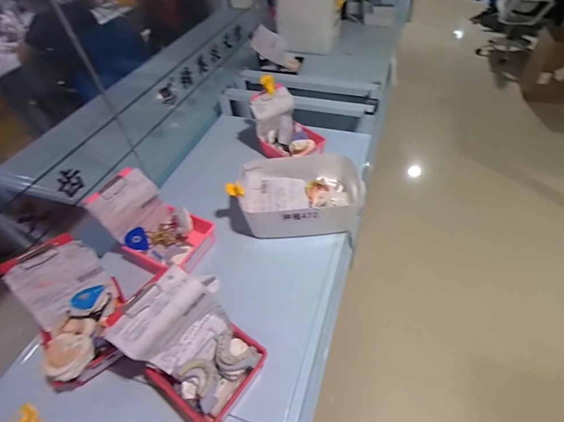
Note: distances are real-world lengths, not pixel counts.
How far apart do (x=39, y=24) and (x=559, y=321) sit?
3.913m

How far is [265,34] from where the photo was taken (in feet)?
4.825

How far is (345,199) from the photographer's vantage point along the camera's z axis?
2.918ft

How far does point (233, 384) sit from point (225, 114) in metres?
1.009

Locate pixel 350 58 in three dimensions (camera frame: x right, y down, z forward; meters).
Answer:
(0.349, -0.768, 1.567)

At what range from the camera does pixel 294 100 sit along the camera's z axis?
3.550 ft

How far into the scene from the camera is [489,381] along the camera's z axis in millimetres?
2296

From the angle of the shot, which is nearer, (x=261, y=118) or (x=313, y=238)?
(x=313, y=238)

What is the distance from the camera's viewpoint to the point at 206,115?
59.71 inches

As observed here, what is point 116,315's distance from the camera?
565mm

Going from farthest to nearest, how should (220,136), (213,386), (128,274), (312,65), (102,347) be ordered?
(312,65) → (220,136) → (128,274) → (102,347) → (213,386)

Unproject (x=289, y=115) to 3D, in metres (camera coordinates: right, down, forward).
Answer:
(0.027, -0.326, 1.072)

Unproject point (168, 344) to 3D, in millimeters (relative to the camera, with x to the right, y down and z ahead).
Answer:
(-204, 240, 608)

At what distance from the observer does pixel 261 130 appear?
41.07 inches

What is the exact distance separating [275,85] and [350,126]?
0.315 meters

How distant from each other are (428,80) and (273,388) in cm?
248.1

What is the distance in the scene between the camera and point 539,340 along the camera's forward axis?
214.9 centimetres

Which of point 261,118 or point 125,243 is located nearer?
point 125,243

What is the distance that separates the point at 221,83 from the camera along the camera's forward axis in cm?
145.2

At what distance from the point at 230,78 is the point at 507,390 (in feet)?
8.712

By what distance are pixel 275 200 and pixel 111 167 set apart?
45.9 cm

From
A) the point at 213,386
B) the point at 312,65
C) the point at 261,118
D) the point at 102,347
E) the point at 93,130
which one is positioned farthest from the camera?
the point at 312,65

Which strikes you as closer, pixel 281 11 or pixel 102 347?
pixel 102 347
